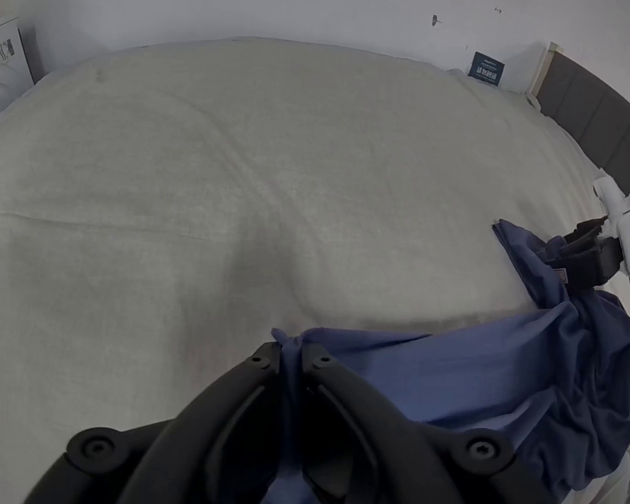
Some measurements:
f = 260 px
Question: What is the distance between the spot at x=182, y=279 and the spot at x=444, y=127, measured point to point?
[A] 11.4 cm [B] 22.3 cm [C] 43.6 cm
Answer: C

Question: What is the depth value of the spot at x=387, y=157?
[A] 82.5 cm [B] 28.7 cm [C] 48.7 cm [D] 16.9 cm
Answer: B

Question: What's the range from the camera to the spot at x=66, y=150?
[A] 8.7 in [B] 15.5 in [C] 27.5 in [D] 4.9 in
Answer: A

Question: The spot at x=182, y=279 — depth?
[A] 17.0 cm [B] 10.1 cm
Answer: A

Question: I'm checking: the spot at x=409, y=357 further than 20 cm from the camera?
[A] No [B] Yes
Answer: A

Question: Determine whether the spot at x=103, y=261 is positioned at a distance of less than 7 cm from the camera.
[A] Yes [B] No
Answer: B

